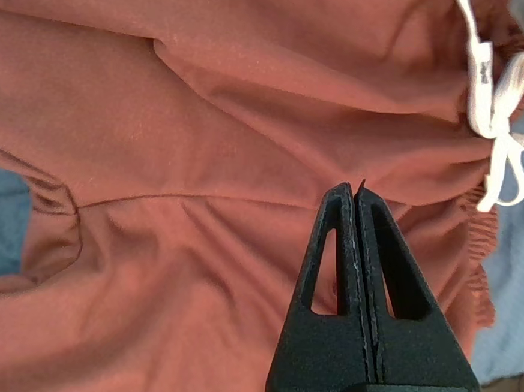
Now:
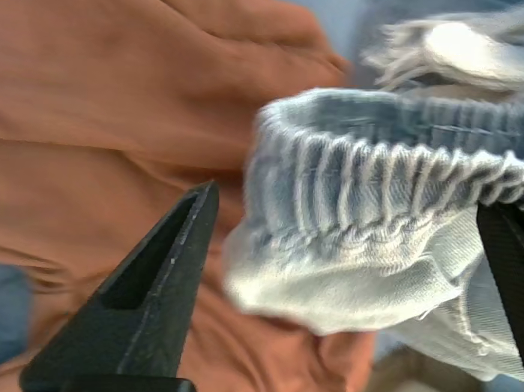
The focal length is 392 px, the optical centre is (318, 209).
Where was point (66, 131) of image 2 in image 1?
[80, 12]
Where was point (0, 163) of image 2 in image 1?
[2, 44]
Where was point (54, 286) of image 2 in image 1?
[54, 206]
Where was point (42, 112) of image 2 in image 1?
out of view
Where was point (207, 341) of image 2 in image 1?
[242, 311]
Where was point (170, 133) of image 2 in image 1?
[213, 32]
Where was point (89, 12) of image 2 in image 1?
out of view
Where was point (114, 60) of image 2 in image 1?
out of view
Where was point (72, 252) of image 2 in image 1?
[78, 168]
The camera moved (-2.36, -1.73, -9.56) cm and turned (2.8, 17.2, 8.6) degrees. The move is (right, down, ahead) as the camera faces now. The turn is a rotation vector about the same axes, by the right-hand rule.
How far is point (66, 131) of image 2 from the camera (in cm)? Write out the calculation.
Same point in image 1: (80, 12)
Lens distortion: small
Without the rotation = (80, 12) rotated by (-2.8, -17.2, -8.6) degrees = (-152, 39)
Shift in x = -152 - 66 = -218 px
Pixels from centre = -152 - 318 = -470 px
Depth = (focal length * move right - pixels from centre * move ahead) / shift = (392 * (-2.36) - (-470) * (-9.56)) / (-218) = (-925.12 - 4493.2) / (-218) = -5418.32 / (-218) = 24.9 cm
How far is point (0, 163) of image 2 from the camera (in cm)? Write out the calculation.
Same point in image 1: (2, 44)
Lens distortion: small
Without the rotation = (2, 44) rotated by (-2.8, -17.2, -8.6) degrees = (-286, 83)
Shift in x = -286 - 0 = -286 px
Pixels from centre = -286 - 318 = -604 px
Depth = (focal length * move right - pixels from centre * move ahead) / shift = (392 * (-2.36) - (-604) * (-9.56)) / (-286) = (-925.12 - 5774.24) / (-286) = -6699.36 / (-286) = 23.4 cm
